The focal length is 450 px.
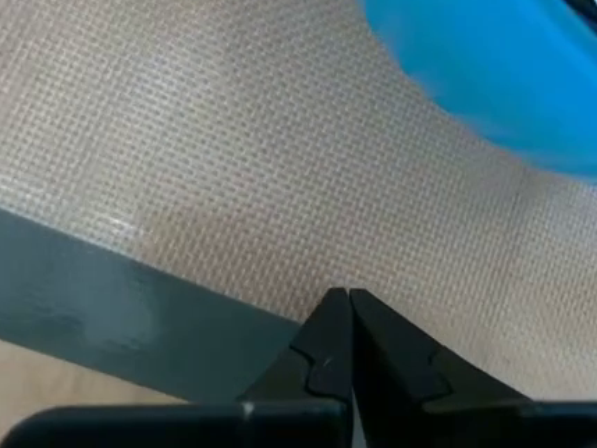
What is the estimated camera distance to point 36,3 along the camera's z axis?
9.8 centimetres

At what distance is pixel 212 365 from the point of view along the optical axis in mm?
106

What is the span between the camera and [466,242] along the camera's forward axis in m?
0.121

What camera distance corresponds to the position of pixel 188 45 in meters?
0.105

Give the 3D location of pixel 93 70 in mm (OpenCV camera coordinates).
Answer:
(-46, -34, 101)

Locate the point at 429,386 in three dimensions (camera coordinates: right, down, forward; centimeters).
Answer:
(1.8, 2.2, 6.2)

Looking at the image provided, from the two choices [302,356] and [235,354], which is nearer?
[302,356]

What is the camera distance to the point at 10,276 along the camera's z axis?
0.097m

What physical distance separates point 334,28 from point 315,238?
53 mm

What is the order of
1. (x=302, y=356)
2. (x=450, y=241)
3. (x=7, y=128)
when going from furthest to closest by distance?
1. (x=450, y=241)
2. (x=7, y=128)
3. (x=302, y=356)

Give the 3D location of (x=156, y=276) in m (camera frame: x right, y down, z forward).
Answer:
(-0.033, 0.012, 0.104)

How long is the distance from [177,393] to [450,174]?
8.8 centimetres

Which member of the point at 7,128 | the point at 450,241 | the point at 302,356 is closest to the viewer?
the point at 302,356

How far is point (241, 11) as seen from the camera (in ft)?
0.354

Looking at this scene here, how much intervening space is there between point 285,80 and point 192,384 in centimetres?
7.6

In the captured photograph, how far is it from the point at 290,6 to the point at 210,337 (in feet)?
0.271

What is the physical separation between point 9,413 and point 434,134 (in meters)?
0.120

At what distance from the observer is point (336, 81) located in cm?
11.3

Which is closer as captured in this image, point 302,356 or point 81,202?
point 302,356

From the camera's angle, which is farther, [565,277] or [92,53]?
[565,277]

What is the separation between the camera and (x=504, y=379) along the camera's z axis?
0.397 ft

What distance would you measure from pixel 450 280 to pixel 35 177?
0.338ft

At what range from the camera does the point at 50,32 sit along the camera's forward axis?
0.099 meters
